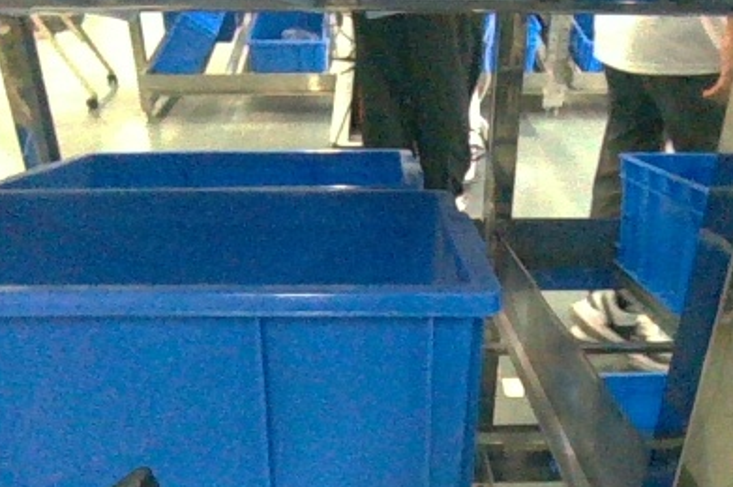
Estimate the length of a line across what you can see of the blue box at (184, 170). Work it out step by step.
Actual size ~ 45.2 cm
Edge pixels: (28, 171), (418, 169)
Size in pixels = sqrt((418 - 28)**2 + (171 - 169)**2) = 390 px
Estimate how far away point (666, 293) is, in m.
0.973
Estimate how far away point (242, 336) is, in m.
0.437
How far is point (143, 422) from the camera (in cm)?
45.9
